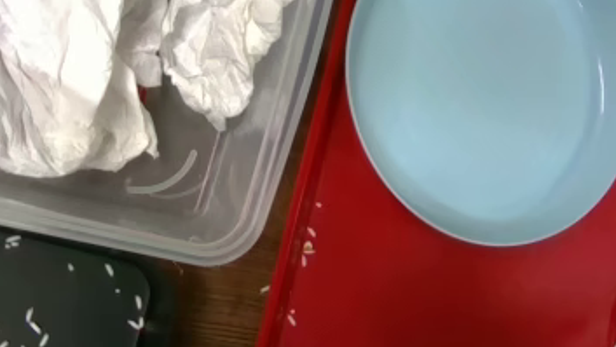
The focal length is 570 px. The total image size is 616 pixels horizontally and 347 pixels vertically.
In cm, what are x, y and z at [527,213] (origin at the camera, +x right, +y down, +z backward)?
(12.8, 2.4, -32.9)

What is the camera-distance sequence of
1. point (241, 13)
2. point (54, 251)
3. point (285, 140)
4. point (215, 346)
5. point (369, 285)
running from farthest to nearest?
1. point (369, 285)
2. point (215, 346)
3. point (54, 251)
4. point (241, 13)
5. point (285, 140)

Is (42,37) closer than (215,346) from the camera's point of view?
Yes

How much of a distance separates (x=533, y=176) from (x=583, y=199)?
3.1 centimetres

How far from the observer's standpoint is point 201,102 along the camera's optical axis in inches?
10.33

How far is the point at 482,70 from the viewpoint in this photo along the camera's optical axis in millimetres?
331

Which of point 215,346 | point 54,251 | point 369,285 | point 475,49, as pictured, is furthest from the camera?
point 475,49

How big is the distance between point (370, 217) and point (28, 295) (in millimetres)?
175

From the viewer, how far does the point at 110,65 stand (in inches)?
9.31

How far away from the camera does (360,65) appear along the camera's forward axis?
30.8cm

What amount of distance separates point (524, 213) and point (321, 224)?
12.2 centimetres

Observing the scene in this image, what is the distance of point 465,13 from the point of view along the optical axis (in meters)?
0.329

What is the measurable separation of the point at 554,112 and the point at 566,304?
0.117m

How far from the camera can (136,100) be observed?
25.7 cm

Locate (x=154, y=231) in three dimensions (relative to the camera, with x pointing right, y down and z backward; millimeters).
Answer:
(-74, 28, -271)

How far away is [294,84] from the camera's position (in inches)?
7.75

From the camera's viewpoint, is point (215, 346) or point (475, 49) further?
point (475, 49)

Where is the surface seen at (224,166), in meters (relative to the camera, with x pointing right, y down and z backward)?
(-0.042, -0.003, -0.283)

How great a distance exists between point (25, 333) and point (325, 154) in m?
0.171

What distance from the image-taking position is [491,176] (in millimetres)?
329

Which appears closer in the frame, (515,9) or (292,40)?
(292,40)

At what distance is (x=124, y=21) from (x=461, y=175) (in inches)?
7.66

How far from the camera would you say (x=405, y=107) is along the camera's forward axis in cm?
31.6
